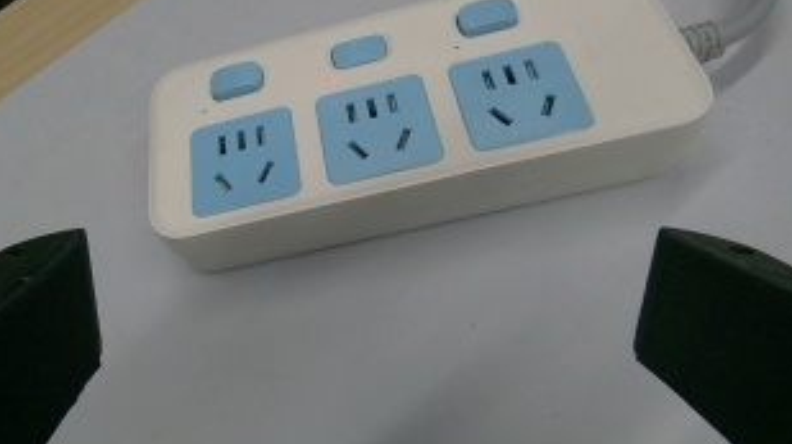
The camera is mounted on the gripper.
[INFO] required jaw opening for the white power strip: 74 mm
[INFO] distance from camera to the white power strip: 164 mm
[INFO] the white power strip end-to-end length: 165 mm
